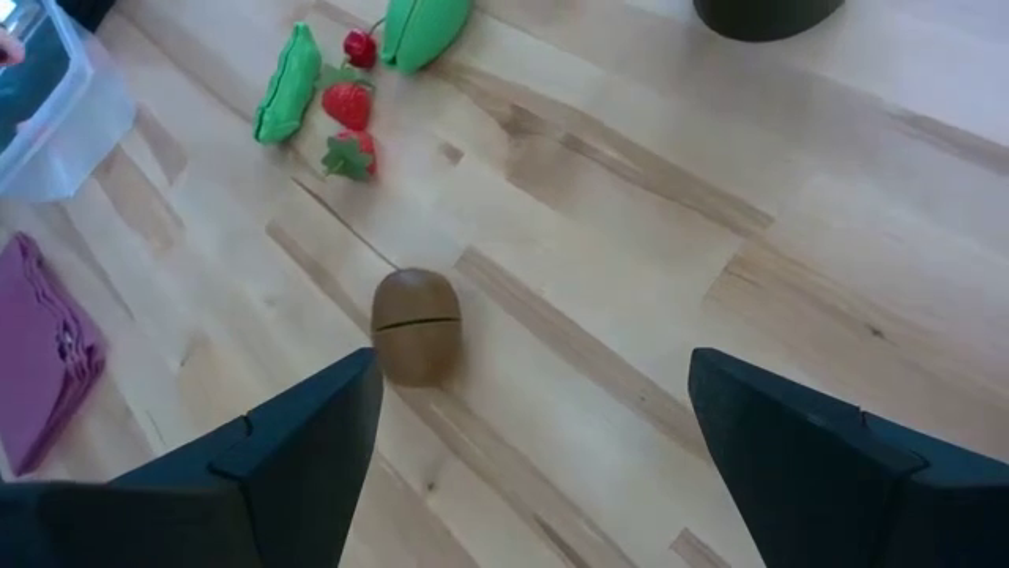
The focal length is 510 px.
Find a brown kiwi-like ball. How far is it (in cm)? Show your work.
Pixel: (415, 305)
Endpoints: (417, 269), (417, 385)
Apparent span = 385 - 269 = 116 px
Real span ≈ 6.3 cm
Depth = focal length * real span / apparent span = 510 * 6.3 / 116 = 27.7 cm
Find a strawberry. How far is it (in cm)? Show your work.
Pixel: (349, 160)
Endpoints: (325, 156), (374, 156)
Apparent span = 374 - 325 = 49 px
Real span ≈ 3.1 cm
Depth = focal length * real span / apparent span = 510 * 3.1 / 49 = 32.3 cm
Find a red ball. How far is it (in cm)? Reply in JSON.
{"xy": [358, 44], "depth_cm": 36.9}
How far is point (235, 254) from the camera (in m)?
0.393
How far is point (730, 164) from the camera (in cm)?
26.4
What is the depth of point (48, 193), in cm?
48.5
